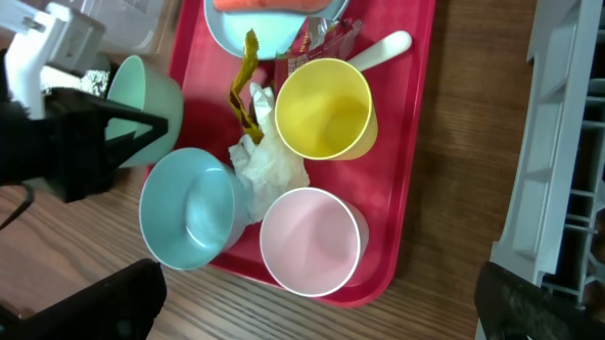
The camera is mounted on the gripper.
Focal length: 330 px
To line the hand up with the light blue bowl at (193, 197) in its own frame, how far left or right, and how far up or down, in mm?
left: 142 millimeters, down: 129 millimeters
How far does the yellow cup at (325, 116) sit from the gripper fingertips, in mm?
228 millimeters
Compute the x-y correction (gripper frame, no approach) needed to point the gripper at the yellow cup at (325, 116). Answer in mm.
right: 7 millimeters, down: 25 millimeters
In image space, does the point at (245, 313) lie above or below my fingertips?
below
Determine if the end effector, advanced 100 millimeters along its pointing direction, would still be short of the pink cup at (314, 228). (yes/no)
yes
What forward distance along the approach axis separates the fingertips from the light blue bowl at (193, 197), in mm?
250 millimeters
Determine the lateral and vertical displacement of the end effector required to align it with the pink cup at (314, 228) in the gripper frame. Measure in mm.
left: 3 millimeters, down: 118 millimeters
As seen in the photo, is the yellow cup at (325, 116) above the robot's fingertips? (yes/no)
yes
